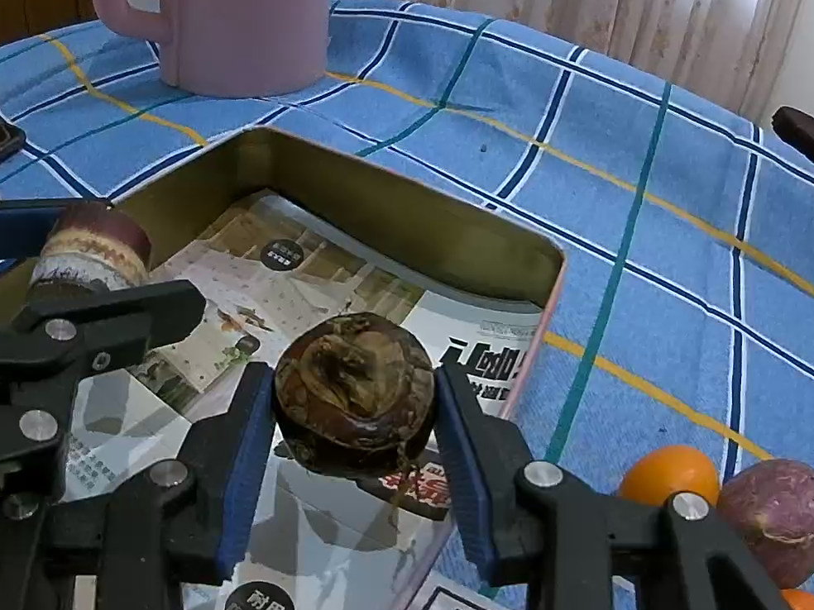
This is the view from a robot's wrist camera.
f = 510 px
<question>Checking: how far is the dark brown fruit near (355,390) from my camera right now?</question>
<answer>104mm</answer>
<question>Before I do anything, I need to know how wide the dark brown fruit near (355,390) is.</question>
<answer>35mm</answer>
